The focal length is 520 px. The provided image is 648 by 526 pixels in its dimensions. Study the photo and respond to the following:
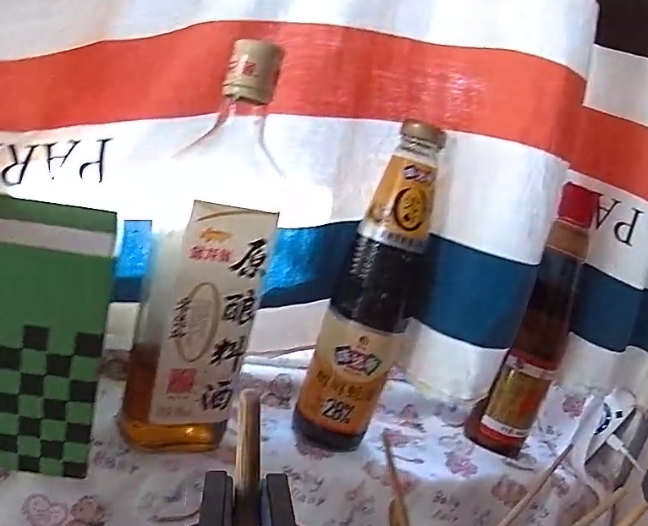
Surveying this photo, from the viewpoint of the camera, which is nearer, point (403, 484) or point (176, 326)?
point (176, 326)

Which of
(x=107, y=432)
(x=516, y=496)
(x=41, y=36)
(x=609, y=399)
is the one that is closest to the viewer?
(x=41, y=36)

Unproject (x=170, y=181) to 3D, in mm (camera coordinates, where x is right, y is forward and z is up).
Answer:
(-84, 281, 47)

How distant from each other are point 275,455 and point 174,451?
0.239ft

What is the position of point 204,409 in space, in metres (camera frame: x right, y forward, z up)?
(-0.074, 0.309, -0.091)

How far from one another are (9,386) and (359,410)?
0.240m

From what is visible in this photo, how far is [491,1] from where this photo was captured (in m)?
0.324

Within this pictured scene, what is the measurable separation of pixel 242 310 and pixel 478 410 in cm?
27.6

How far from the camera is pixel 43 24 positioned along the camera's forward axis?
259 millimetres

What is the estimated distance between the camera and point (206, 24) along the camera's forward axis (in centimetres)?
30.1

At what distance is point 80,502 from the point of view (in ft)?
0.875

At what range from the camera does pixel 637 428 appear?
469 millimetres

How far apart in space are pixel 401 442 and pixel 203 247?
0.246 m

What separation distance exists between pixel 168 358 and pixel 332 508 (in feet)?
0.531

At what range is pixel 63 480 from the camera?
26.1 centimetres

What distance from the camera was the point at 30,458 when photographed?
0.235 m

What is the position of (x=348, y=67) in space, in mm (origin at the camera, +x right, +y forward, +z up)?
(20, 333, 132)

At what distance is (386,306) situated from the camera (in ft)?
1.166

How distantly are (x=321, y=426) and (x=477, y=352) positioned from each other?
4.97 inches

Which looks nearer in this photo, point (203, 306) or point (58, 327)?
point (58, 327)

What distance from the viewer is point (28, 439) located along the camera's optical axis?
232 millimetres

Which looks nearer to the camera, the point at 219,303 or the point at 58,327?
the point at 58,327

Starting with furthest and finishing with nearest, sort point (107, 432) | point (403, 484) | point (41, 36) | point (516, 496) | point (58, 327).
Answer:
point (516, 496)
point (403, 484)
point (107, 432)
point (41, 36)
point (58, 327)
